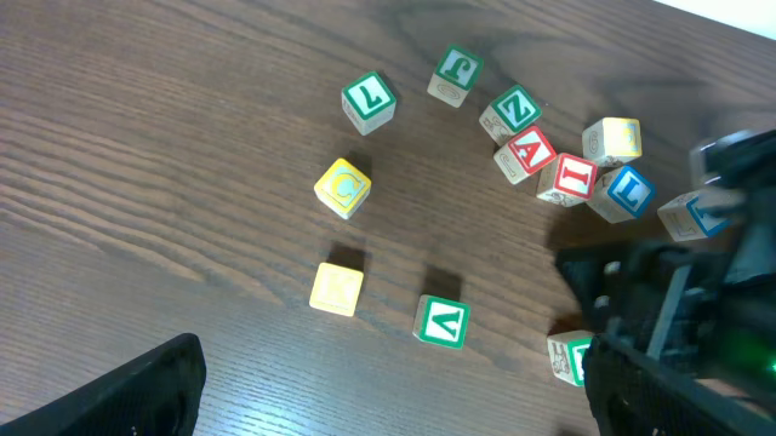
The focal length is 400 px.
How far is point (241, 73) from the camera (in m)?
0.31
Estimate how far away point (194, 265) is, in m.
0.28
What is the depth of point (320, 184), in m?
0.27
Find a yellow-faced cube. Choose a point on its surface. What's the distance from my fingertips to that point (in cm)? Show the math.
Where the fingertips would meet: at (387, 357), depth ≈ 9.5 cm
Yellow-faced cube: at (343, 187), depth ≈ 27.4 cm
Forward = object depth - fingertip depth = 27.4 - 9.5 = 17.9 cm
Right of the fingertips ≈ -3.2 cm
Down from the fingertips ≈ -5.5 cm
Straight-line distance = √(forward² + right² + down²) = √(17.9² + (-3.2)² + (-5.5)²) = 19.0 cm
